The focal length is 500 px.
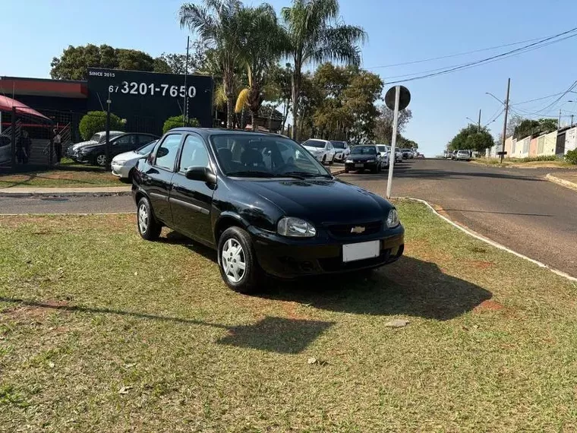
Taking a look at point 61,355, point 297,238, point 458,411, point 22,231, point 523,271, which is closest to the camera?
point 458,411

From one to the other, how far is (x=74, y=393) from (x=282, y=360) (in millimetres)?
1274

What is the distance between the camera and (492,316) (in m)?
4.20

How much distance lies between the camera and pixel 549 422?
8.75 feet

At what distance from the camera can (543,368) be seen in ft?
10.7

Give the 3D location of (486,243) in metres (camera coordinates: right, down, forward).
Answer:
(2.76, 0.38, 6.95)

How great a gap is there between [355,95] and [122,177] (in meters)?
38.6

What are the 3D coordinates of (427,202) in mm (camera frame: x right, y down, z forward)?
(3125, -317, 11211)

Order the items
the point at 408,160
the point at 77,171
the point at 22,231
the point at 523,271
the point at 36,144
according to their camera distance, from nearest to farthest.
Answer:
the point at 523,271 → the point at 22,231 → the point at 77,171 → the point at 36,144 → the point at 408,160

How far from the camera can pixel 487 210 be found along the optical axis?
11.0 metres

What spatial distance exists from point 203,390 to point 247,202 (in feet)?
6.59

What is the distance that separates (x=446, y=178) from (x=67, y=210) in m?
14.8

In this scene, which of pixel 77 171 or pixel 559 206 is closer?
pixel 559 206

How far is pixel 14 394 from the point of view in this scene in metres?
2.78

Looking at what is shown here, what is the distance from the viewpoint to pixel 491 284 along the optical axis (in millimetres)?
5094

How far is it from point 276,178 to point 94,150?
15114 mm

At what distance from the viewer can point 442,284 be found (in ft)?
16.6

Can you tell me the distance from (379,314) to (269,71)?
21836 mm

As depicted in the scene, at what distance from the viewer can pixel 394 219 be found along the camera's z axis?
4906mm

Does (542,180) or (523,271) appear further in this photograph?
(542,180)

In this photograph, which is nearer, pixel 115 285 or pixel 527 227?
pixel 115 285

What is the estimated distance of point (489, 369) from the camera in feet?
10.6

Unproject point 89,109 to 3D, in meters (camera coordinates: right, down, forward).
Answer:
(-11.83, -6.33, 29.52)
